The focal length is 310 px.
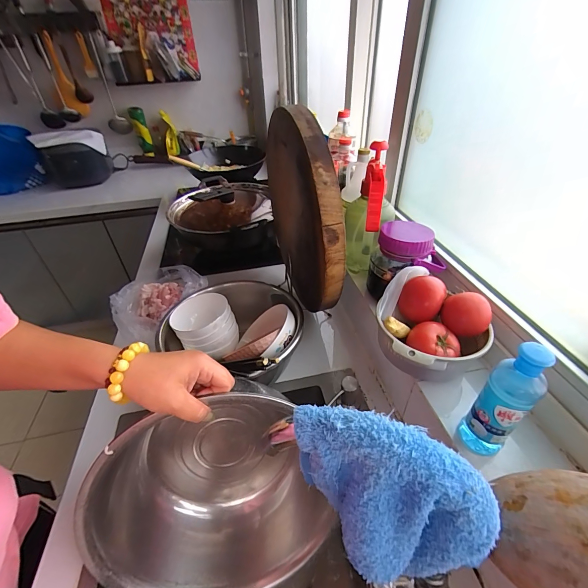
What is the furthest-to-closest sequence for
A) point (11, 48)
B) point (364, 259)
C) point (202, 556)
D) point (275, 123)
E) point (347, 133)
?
point (11, 48) → point (347, 133) → point (364, 259) → point (275, 123) → point (202, 556)

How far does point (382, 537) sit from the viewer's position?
0.757ft

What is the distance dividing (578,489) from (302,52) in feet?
4.828

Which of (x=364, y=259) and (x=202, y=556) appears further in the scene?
(x=364, y=259)

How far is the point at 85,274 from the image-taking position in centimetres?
159.7

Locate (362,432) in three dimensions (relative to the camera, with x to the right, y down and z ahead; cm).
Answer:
(4.6, 9.2, 20.7)

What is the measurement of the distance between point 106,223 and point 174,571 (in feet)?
5.064

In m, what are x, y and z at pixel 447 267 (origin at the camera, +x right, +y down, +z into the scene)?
(0.280, -0.049, 0.567)

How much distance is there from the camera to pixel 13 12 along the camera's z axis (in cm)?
143.8

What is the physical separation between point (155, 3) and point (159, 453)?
215.7cm

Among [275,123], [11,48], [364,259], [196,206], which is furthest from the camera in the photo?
[11,48]

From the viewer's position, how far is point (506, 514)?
271mm

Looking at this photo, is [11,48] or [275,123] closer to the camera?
[275,123]

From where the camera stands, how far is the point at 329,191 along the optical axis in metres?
0.471

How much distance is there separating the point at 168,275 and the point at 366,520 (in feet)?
2.529

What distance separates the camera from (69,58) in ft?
5.055

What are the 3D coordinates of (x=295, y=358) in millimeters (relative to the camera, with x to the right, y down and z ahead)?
(3, 161, 780)

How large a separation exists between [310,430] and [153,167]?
1853 millimetres

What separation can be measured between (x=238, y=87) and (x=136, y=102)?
565 millimetres

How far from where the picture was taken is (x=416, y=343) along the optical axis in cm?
45.2

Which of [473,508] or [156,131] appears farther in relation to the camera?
[156,131]

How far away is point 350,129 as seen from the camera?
0.831 m

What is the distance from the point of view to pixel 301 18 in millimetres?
1127
